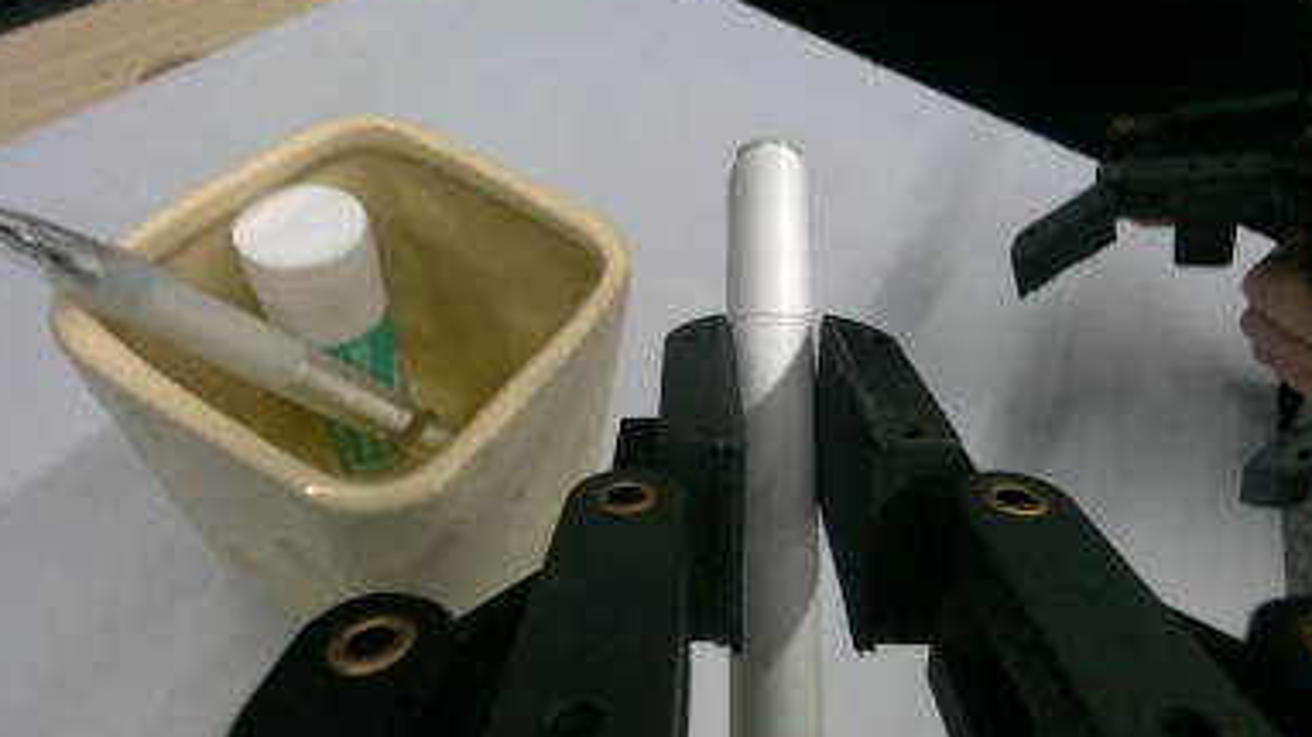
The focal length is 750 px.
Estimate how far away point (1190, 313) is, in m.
0.355
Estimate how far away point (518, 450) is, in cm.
14.0
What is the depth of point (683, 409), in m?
0.077
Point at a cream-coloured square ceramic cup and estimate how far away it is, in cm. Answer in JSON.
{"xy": [505, 265], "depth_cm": 18.4}
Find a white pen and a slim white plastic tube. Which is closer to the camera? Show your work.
White pen: at (131, 289), depth ≈ 12.5 cm
Slim white plastic tube: at (775, 694), depth ≈ 8.2 cm
Comparison: 8.2 < 12.5
Closer: slim white plastic tube
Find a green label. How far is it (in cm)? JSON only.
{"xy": [368, 457], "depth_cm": 18.7}
